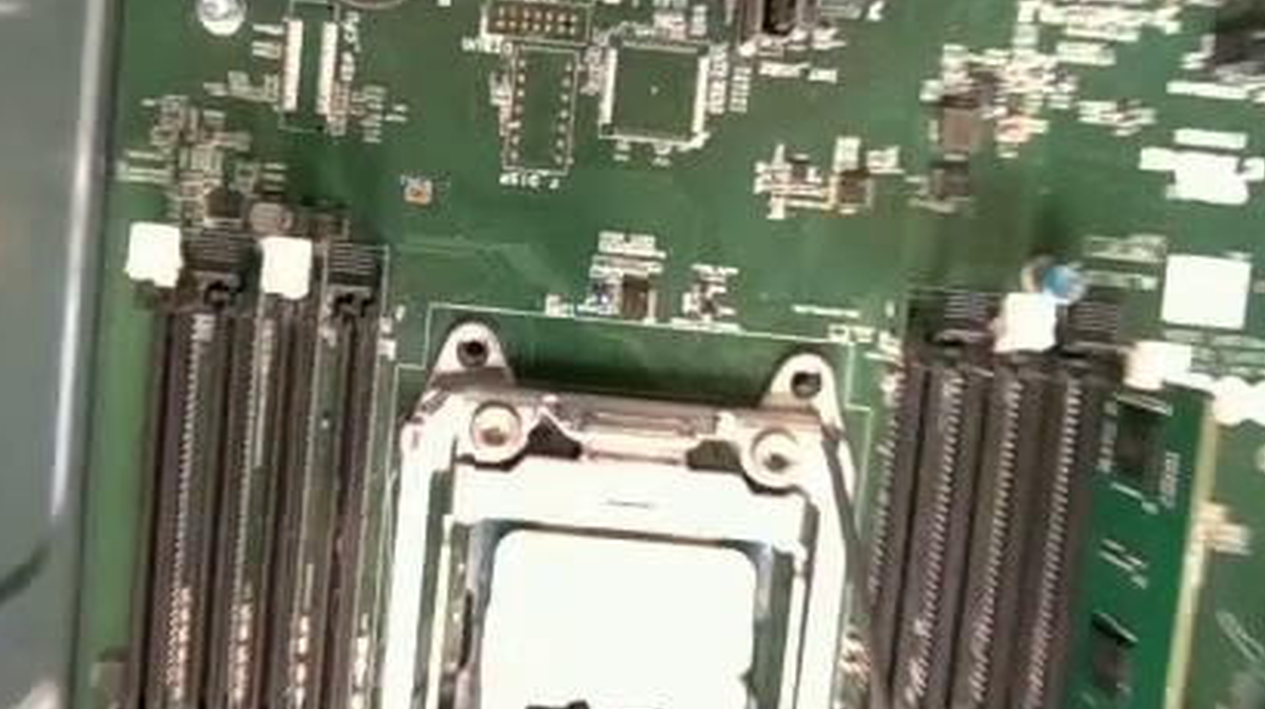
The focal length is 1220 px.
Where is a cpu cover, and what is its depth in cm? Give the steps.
Pixel: (615, 445)
Opposite edges: (389, 595), (844, 633)
Size in pixels = sqrt((844 - 389)^2 + (633 - 595)^2) = 457 px
Actual size: about 7.7 cm
Depth = focal length * actual size / size in pixels = 1220 * 7.7 / 457 = 20.6 cm
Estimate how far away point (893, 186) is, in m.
0.20
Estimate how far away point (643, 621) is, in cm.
19.9
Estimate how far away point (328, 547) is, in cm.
20.4
